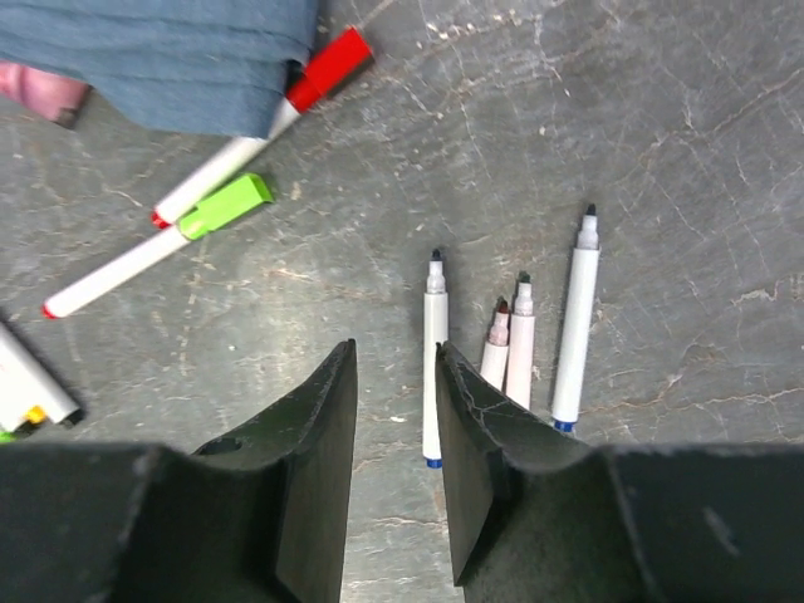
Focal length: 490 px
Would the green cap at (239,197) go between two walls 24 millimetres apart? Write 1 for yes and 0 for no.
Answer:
1
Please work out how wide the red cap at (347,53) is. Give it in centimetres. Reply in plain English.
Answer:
The real width of the red cap at (347,53) is roughly 1.2 centimetres.
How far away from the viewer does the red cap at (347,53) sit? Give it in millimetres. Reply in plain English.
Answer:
The red cap at (347,53) is at a depth of 168 millimetres.
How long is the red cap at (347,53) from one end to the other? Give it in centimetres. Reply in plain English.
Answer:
The estimate for the length of the red cap at (347,53) is 3.3 centimetres.
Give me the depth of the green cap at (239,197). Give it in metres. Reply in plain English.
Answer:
Looking through the camera, the green cap at (239,197) is about 0.180 metres away.
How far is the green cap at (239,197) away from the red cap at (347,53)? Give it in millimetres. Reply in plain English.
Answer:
The actual distance between the green cap at (239,197) and the red cap at (347,53) is close to 64 millimetres.
